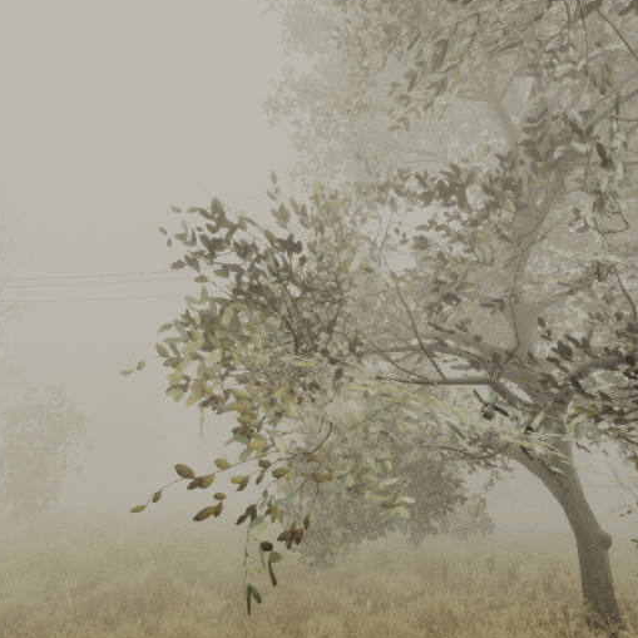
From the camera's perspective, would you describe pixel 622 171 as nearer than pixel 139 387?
Yes

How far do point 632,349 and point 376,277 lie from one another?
6070 mm

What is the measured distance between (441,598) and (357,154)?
6837mm

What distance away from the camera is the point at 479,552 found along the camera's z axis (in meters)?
10.8

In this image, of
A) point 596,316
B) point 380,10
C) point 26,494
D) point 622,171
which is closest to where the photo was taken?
point 622,171

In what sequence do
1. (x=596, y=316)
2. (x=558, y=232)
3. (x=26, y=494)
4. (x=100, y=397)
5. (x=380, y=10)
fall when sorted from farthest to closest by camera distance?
(x=100, y=397)
(x=26, y=494)
(x=558, y=232)
(x=380, y=10)
(x=596, y=316)

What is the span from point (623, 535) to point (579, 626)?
1450cm

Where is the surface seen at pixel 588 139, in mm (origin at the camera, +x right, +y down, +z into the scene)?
(2997, -1996, 4359)

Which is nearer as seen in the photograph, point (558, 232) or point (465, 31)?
point (465, 31)

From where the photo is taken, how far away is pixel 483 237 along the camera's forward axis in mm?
4917

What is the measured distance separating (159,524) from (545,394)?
1552 centimetres

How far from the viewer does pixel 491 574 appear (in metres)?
8.25

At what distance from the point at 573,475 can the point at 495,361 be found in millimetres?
3079

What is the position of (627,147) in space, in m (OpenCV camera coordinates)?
(2.52, -1.41, 3.20)

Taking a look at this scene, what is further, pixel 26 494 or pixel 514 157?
pixel 26 494

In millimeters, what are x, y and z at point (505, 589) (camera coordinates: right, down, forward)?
(2992, 4322, 6432)

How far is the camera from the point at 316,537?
29.3 ft
